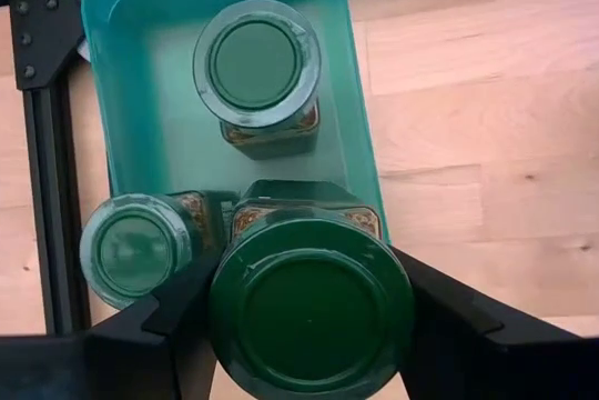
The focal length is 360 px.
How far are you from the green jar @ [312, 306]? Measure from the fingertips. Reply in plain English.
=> Distance is 3.4 centimetres.
